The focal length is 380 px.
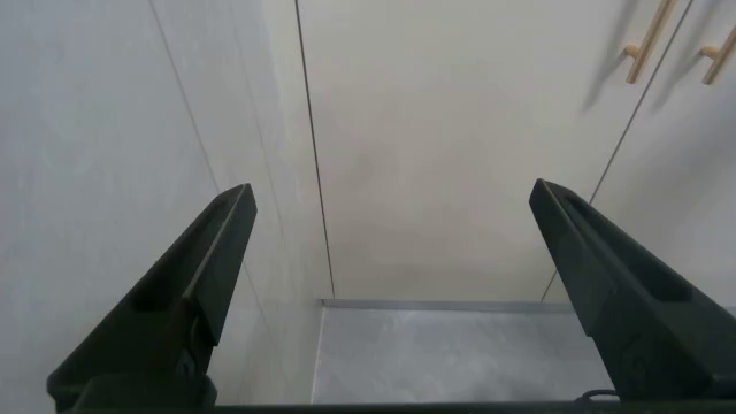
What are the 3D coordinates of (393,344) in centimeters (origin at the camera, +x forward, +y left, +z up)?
(77.1, -5.5, -27.1)

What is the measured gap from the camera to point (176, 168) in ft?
0.786

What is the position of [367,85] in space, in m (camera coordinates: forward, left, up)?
(0.443, -0.001, 0.149)

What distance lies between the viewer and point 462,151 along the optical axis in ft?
1.642

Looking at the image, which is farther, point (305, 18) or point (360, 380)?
point (360, 380)

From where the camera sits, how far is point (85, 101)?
0.548 feet

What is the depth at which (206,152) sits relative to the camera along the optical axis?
0.275 m

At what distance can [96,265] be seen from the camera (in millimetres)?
176

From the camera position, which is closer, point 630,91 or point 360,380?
point 630,91

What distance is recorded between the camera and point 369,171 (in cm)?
52.7

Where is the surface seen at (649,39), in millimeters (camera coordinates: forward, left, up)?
(384, -292, 178)

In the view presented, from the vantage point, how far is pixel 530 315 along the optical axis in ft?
2.672

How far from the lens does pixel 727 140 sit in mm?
494

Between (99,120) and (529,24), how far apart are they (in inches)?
15.53

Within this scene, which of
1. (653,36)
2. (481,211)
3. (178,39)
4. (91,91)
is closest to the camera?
(91,91)

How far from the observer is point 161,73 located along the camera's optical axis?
0.726 ft

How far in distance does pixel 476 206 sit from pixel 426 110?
0.183 m

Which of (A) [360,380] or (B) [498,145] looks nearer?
(B) [498,145]

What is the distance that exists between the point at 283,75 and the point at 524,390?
699 millimetres

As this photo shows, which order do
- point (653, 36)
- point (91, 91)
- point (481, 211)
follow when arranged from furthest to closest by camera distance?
point (481, 211)
point (653, 36)
point (91, 91)

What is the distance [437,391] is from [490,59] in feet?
1.945

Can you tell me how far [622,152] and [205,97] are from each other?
0.511 meters

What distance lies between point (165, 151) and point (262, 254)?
0.627ft
